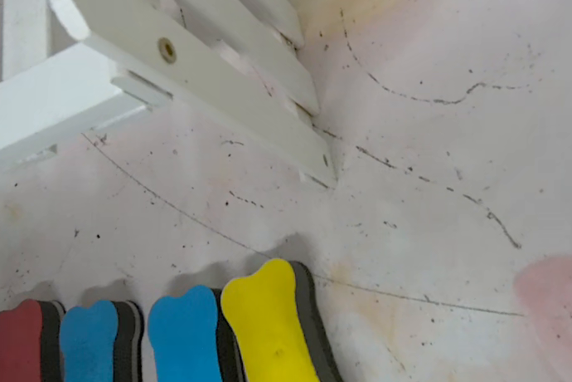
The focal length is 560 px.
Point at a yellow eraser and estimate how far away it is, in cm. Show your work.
Location: (269, 301)
Opposite edges: (246, 373), (329, 345)
Span in pixels = √((329 − 246)² + (373 − 345)²) = 88 px
Actual span ≈ 3.7 cm
Depth = focal length × actual span / span in pixels = 560 × 3.7 / 88 = 23.5 cm
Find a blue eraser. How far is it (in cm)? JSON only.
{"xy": [196, 366], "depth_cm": 24.6}
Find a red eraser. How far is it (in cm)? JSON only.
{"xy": [26, 328], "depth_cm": 29.2}
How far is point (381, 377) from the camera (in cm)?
23.2
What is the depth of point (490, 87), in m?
0.25
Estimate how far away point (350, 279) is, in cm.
24.9
